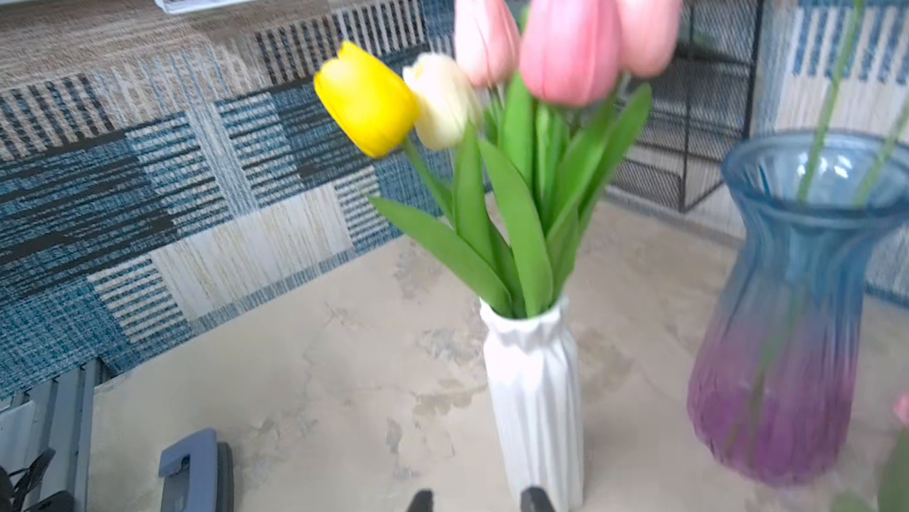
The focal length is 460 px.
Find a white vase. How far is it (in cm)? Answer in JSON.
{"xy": [529, 348], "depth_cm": 25.8}
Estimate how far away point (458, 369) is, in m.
0.487
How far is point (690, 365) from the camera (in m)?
0.442
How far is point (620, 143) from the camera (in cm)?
22.1
